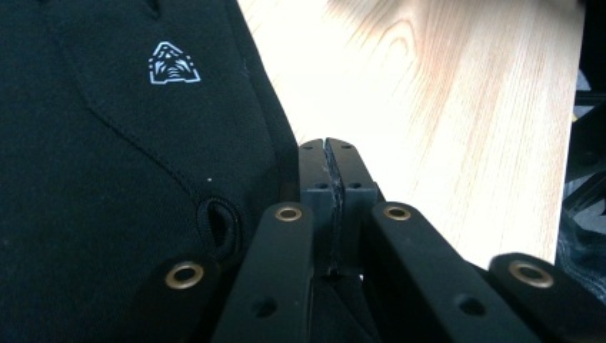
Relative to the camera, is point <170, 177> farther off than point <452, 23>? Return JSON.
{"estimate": false}

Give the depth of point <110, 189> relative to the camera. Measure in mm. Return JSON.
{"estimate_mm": 87}

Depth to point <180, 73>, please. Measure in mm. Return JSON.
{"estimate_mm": 104}

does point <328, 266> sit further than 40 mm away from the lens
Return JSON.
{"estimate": true}

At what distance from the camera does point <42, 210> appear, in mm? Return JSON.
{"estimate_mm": 81}

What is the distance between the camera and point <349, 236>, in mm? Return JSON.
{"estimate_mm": 87}

